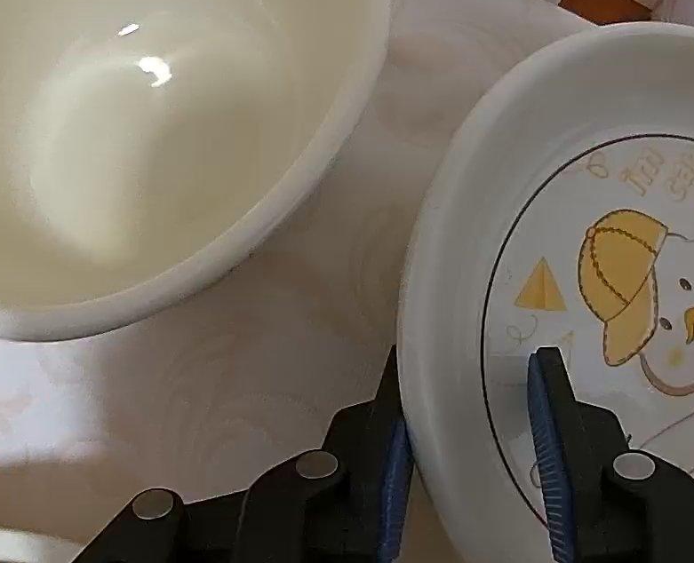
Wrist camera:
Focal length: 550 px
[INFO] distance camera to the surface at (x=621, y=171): 13.4 cm
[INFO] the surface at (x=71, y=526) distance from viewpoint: 11.5 cm
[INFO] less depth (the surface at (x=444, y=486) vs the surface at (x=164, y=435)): The surface at (x=444, y=486)
